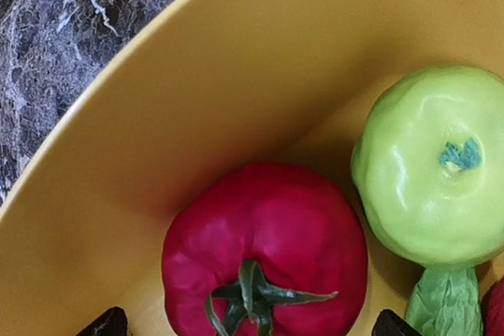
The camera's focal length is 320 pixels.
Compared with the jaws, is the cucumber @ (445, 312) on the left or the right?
right
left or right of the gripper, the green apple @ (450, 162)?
right
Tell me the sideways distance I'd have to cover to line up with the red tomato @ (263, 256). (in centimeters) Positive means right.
0.4
